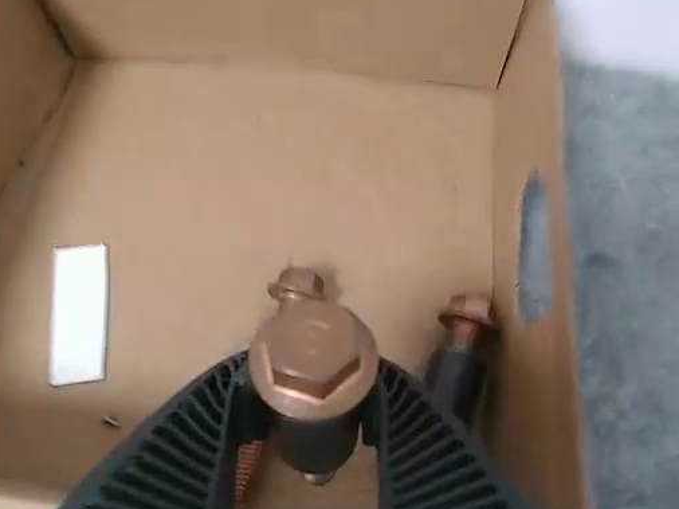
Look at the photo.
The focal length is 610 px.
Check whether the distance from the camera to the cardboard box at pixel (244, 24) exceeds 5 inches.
Yes.
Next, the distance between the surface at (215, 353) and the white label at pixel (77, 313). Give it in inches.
2.1 inches.
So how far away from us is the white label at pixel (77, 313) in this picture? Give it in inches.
8.6 inches.
